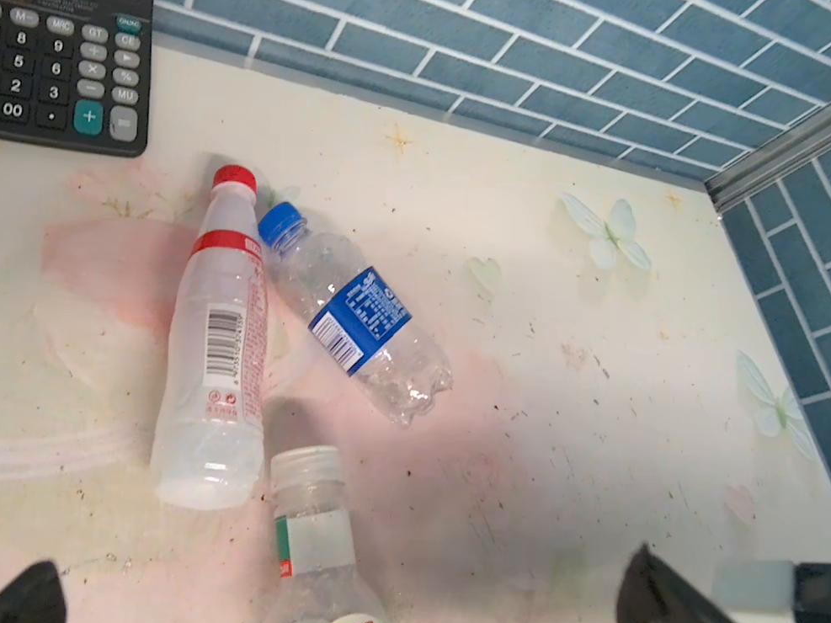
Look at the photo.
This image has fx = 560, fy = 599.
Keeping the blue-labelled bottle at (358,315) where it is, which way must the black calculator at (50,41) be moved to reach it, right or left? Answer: right
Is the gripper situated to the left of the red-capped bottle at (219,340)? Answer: no
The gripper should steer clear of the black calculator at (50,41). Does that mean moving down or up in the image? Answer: down
